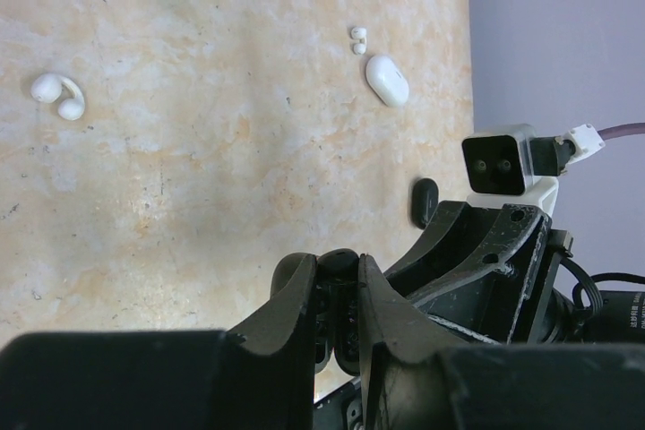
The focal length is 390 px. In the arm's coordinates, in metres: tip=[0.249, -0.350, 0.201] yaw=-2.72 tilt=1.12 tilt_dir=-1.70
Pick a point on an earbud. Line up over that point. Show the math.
Earbud: at (47, 85)
Where the gripper would land: (334, 264)
Gap right in the picture ≈ -0.065 m
Gap up in the picture ≈ 0.094 m
Picture right, in the arm's axes = (cos(yaw), sin(yaw)) = (cos(-2.72), sin(-2.72)) = (-0.912, -0.409)
Picture up, in the arm's axes = (-sin(yaw), cos(yaw)) = (0.409, -0.912)
Move = gap right × picture right + gap up × picture up = -0.065 × (-0.912, -0.409) + 0.094 × (0.409, -0.912) = (0.098, -0.059) m
Goal = tip + move = (0.249, -0.350) + (0.098, -0.059) = (0.347, -0.409) m
Distance to move = √(0.098² + (-0.059)²) = 0.114 m
Lined up before moving (within 0.02 m)? 0.114 ≥ 0.02, so no
